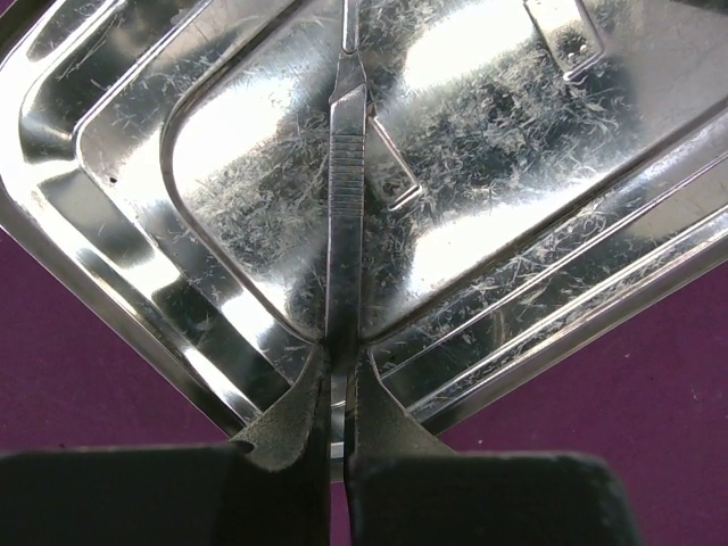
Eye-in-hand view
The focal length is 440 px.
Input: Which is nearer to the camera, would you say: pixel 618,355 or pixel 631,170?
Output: Pixel 631,170 is the nearer one.
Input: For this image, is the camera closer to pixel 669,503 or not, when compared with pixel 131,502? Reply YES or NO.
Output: NO
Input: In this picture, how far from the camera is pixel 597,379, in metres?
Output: 0.155 metres.
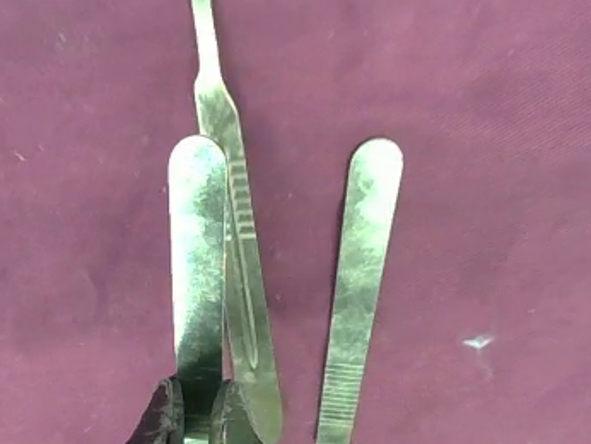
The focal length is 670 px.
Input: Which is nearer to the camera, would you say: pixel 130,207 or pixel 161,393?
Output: Pixel 161,393 is the nearer one.
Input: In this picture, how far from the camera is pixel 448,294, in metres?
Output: 0.168 metres.
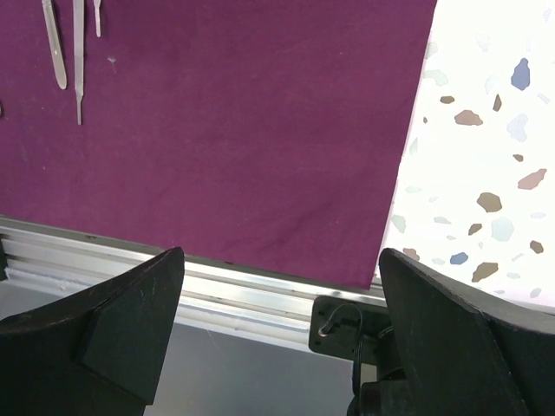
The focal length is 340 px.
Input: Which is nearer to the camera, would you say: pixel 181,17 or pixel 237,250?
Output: Pixel 181,17 is the nearer one.
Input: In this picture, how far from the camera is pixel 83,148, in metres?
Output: 0.354 metres.
